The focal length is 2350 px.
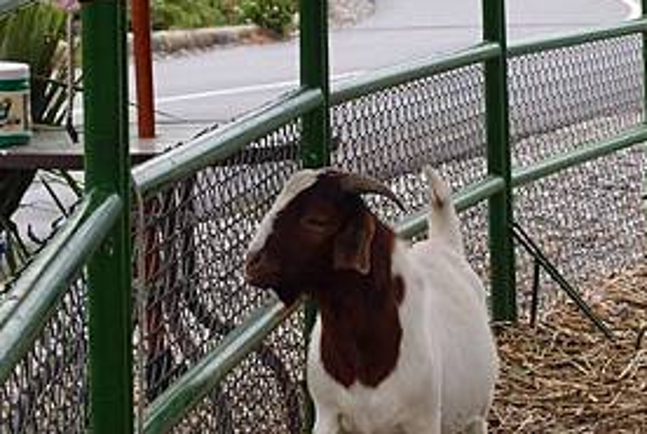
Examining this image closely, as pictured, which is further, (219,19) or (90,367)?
(219,19)

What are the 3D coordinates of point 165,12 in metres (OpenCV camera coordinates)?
(-1.54, -1.99, 23.20)

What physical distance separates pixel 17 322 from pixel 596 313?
18.8 feet

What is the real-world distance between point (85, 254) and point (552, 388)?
3987 mm

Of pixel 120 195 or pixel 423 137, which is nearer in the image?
pixel 120 195

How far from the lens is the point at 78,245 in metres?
3.22

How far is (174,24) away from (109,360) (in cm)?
1997

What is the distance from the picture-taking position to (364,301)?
186 inches

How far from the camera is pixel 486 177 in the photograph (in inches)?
297

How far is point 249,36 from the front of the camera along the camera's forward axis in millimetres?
23537

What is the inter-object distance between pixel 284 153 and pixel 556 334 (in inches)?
104

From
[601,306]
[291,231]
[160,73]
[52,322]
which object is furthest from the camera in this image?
[160,73]

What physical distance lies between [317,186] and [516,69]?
3559 mm

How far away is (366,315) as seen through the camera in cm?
473

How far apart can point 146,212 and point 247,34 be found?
761 inches

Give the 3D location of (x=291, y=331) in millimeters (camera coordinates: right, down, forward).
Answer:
(-77, 281, 5759)

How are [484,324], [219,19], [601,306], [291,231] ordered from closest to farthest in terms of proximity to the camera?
[291,231] < [484,324] < [601,306] < [219,19]

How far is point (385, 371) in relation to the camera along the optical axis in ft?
15.7

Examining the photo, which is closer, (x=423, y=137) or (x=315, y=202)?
(x=315, y=202)

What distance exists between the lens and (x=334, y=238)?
15.0 feet

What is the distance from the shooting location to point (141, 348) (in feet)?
12.7

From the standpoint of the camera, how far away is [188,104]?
15914 millimetres

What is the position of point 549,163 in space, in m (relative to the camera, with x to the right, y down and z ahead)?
(0.77, -0.19, 8.03)
